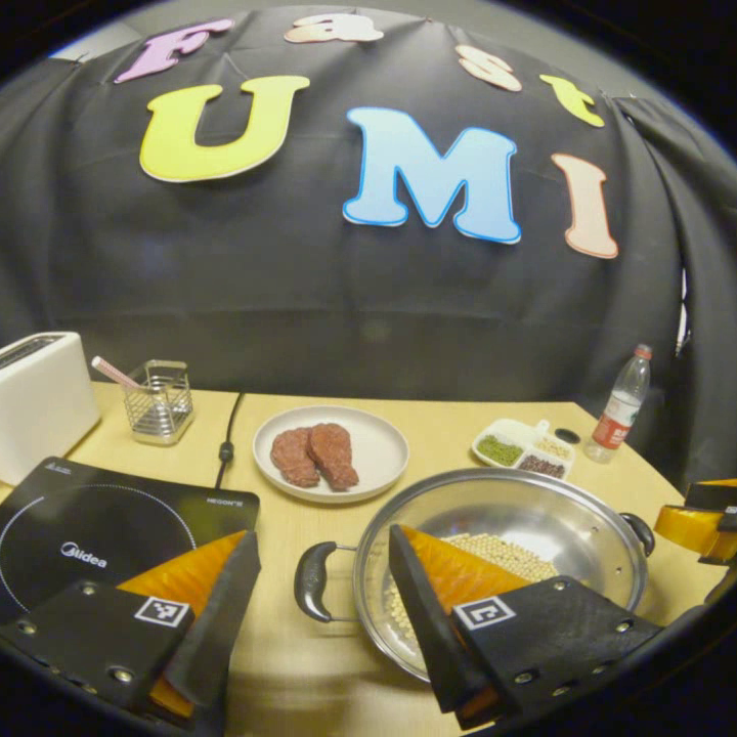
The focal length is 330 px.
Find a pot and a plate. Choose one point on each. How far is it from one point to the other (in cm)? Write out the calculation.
Pot: at (528, 508), depth ≈ 28.6 cm
Plate: at (379, 443), depth ≈ 48.1 cm
Offset in the image plane ≈ 15.4 cm
Depth offset = 48.1 − 28.6 = 19.5 cm
Distance = √(offset in the image plane² + depth offset²) = √(15.4² + 19.5²) = 24.8 cm
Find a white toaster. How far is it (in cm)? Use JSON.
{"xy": [46, 387], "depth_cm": 32.9}
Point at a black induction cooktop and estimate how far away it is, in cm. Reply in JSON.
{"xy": [92, 523], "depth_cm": 21.5}
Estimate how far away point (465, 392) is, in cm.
67.2
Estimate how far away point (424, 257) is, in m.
0.56
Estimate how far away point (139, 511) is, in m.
0.24
